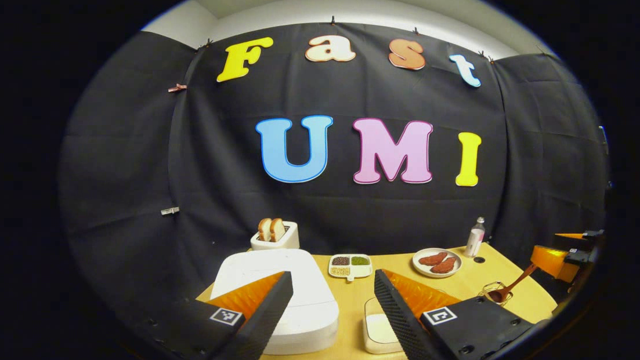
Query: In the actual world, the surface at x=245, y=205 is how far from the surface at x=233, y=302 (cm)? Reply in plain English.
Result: About 77.4 centimeters apart.
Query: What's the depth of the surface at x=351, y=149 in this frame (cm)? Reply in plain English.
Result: 73.8 centimeters or so.
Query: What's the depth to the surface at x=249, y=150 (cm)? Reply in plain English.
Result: Its depth is about 78.2 centimeters.
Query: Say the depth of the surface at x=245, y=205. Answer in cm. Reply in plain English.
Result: Its depth is about 79.1 centimeters.
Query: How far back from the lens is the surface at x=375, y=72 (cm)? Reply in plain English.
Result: The depth is 66.6 centimeters.
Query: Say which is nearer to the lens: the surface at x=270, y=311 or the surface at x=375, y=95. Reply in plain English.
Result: The surface at x=270, y=311 is in front.
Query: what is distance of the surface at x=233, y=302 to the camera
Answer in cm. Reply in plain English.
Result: Roughly 7.6 centimeters from the viewpoint.
